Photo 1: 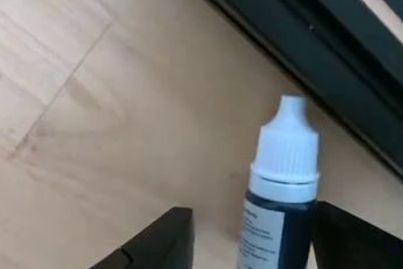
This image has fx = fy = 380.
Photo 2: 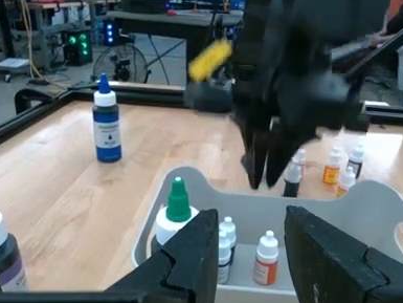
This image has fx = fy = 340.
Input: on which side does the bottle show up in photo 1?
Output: Right
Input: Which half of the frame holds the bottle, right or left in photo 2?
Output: Left
